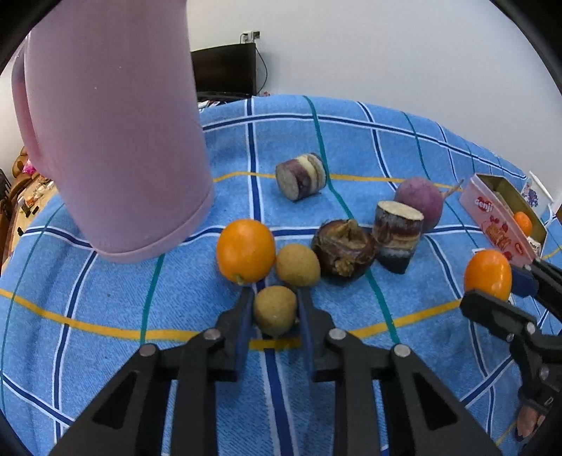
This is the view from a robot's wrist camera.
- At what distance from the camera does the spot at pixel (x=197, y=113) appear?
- 13.9 cm
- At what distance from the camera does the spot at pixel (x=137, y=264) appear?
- 13.9 cm
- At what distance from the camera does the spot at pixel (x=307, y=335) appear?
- 8.2 cm
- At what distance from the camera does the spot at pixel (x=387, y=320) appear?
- 11.7 cm
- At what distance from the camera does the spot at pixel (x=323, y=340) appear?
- 7.7 cm
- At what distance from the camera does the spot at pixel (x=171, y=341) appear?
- 10.2 cm
